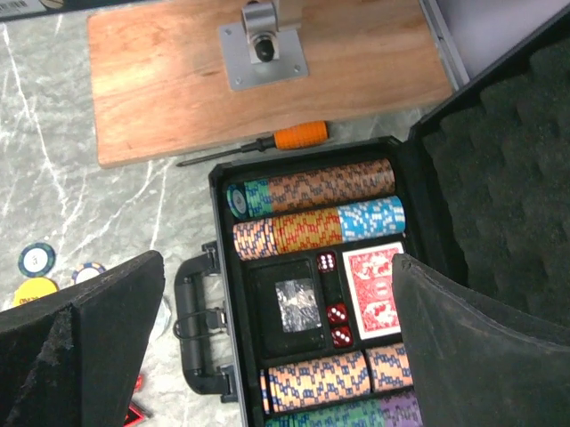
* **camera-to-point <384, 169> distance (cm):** 41.4
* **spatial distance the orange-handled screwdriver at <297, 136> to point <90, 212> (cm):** 26.0
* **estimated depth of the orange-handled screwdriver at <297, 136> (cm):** 45.4
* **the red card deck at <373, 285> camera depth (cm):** 40.4
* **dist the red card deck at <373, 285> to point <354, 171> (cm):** 12.3
